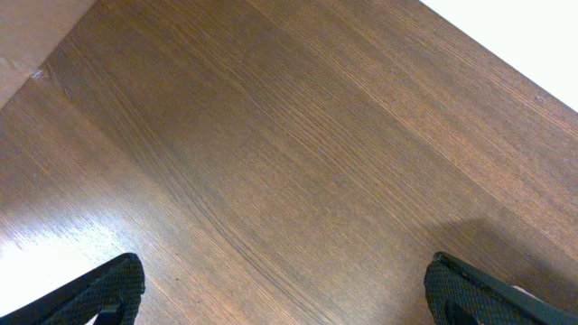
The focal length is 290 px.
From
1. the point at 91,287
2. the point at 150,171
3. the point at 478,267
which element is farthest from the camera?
the point at 150,171

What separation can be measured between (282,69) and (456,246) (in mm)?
322

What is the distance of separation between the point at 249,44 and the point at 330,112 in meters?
0.150

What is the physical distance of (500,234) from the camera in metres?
0.360

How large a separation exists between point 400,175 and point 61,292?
36.6 cm

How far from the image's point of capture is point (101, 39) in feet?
1.421

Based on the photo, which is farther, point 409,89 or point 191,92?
point 191,92

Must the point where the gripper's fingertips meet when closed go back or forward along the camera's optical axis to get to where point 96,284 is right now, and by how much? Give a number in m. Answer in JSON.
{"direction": "back", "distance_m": 0.023}

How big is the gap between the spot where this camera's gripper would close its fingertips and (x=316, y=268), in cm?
29.8

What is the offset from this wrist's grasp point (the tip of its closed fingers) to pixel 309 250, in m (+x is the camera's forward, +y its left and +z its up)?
(0.282, -0.024, -0.078)

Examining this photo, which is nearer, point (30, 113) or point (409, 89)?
point (409, 89)

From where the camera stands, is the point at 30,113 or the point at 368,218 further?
the point at 30,113

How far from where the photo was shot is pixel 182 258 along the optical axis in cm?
39.0

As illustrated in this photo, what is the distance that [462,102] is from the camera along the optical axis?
379mm

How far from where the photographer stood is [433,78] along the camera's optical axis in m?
0.385

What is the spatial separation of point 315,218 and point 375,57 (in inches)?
9.09

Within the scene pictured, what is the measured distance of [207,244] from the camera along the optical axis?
389 millimetres

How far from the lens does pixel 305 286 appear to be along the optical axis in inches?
14.70

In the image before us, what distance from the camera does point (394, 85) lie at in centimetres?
38.9

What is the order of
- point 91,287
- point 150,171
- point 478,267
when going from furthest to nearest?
point 150,171, point 478,267, point 91,287

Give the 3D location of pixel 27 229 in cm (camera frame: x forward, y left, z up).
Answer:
(41.2, 37.5, -9.4)

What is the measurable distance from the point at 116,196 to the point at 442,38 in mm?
494

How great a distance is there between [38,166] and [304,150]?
387 millimetres

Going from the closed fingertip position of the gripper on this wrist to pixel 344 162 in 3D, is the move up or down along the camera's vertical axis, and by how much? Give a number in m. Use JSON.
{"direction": "up", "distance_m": 0.035}

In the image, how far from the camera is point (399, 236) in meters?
0.370

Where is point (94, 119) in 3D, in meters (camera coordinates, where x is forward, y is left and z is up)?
(0.421, 0.285, 0.064)

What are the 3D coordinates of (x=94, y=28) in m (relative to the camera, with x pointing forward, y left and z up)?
(0.436, 0.296, 0.203)
